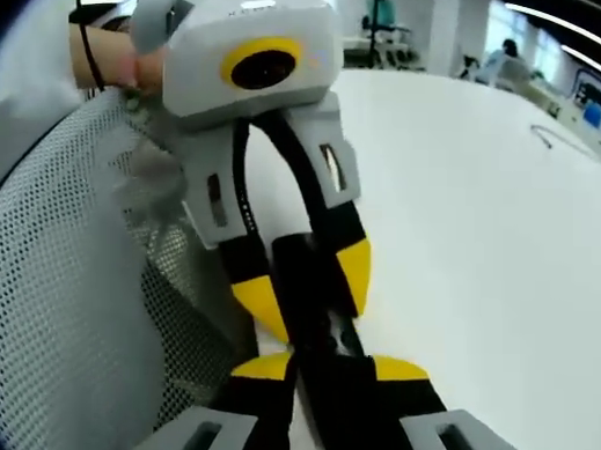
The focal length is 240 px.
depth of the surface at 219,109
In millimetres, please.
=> Around 94 millimetres.
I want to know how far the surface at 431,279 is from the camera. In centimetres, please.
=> Maybe 15.5 centimetres.
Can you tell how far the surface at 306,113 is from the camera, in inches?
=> The camera is 4.6 inches from the surface at 306,113.
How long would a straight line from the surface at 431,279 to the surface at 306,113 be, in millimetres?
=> Around 137 millimetres.
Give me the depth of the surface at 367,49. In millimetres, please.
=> 1544 millimetres.
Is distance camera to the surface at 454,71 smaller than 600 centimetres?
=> Yes.
